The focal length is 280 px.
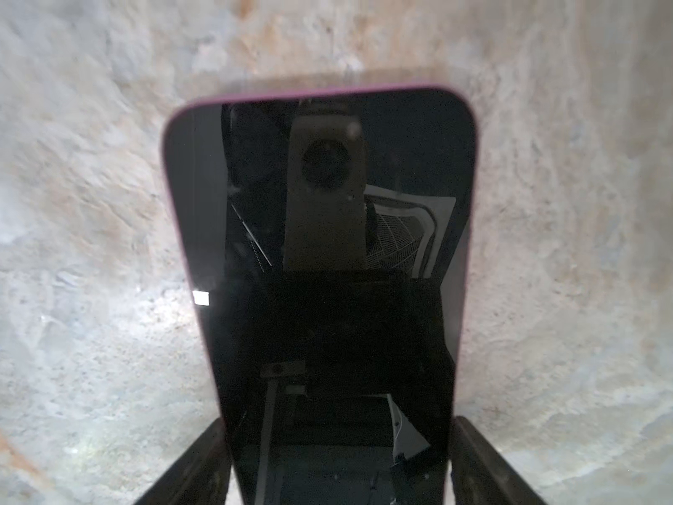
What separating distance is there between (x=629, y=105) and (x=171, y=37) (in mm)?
112

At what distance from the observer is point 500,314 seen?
87 mm

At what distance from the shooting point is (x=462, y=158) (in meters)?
0.075

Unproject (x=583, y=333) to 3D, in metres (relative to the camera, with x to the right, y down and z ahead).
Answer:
(0.079, 0.025, 0.090)

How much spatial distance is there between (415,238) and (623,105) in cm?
6.0

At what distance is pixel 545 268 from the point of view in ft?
0.276

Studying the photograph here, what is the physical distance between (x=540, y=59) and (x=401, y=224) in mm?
48

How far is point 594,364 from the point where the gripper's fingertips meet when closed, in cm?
9.1

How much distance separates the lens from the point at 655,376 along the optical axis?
9.6 cm

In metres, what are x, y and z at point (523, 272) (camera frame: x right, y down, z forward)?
(0.056, 0.006, 0.084)

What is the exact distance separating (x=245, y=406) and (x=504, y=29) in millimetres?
117

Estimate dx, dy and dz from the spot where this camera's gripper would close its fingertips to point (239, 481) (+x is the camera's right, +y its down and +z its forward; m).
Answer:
(-0.031, 0.016, 0.000)

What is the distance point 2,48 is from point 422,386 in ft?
0.433

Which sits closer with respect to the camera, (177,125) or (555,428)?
(177,125)

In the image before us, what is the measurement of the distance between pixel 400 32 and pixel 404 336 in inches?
2.86

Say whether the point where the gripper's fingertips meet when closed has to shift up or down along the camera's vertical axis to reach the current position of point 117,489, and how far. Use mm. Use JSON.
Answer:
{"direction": "down", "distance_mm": 23}

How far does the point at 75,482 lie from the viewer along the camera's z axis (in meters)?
0.094

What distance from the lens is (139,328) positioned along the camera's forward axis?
8.2 centimetres

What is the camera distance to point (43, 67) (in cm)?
6.6

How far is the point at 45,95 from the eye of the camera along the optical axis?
0.222 ft

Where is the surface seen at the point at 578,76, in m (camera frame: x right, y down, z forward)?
(0.059, -0.040, 0.073)

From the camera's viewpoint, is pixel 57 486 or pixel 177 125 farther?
pixel 57 486

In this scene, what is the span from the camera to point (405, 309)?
0.082m

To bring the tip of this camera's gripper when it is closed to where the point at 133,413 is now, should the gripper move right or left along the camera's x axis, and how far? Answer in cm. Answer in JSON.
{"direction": "left", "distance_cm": 6.4}

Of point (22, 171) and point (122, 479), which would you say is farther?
point (122, 479)
